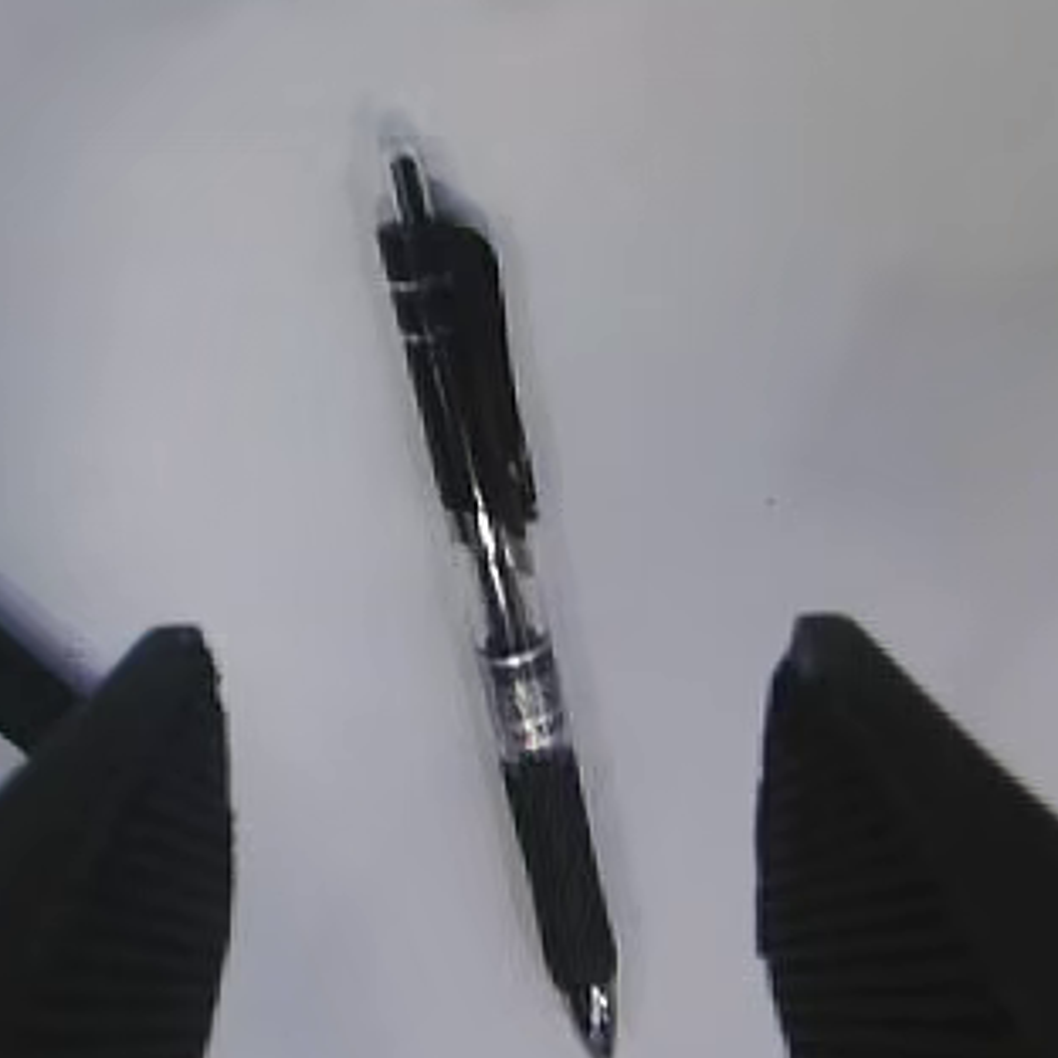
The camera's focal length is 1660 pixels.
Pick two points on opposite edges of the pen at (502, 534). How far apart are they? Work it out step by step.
Actual span ≈ 14.2 cm
Edge pixels: (414, 157), (616, 1022)
Span in the image = √((616 − 414)² + (1022 − 157)²) = 888 px
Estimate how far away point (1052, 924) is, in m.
0.079
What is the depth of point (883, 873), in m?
0.091
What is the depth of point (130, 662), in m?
0.106
